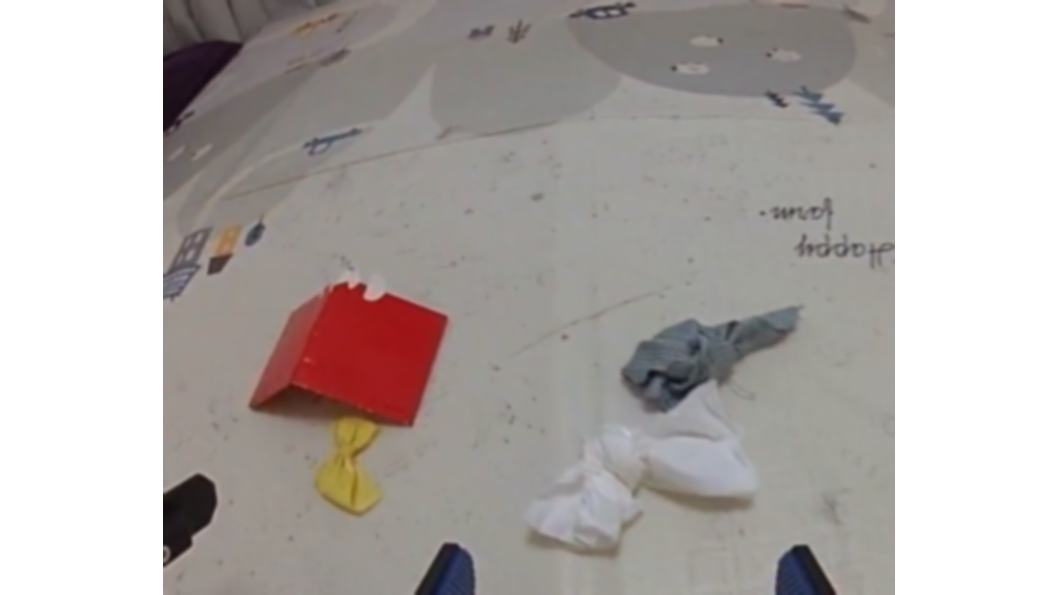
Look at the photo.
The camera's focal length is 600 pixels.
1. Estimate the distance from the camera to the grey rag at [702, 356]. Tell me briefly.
Estimated at 12.8 inches.
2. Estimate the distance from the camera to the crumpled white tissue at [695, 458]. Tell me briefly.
The crumpled white tissue at [695, 458] sits about 11.5 inches away.
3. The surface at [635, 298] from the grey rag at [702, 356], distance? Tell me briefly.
Around 3.2 inches.
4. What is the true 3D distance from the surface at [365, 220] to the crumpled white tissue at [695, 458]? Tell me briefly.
It comes to 14.0 inches.
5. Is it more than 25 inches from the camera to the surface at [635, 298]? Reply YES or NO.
NO
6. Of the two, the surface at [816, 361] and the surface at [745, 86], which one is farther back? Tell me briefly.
The surface at [745, 86], it's more distant.
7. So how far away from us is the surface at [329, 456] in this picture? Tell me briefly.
14.3 inches.
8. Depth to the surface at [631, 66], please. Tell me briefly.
About 25.7 inches.
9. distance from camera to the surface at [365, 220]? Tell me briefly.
I'd estimate 20.2 inches.
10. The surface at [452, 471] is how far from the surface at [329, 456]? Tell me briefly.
Approximately 3.5 inches.
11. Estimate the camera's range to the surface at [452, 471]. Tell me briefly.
Maybe 13.2 inches.
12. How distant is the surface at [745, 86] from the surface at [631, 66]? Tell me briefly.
Somewhere around 5.4 inches.
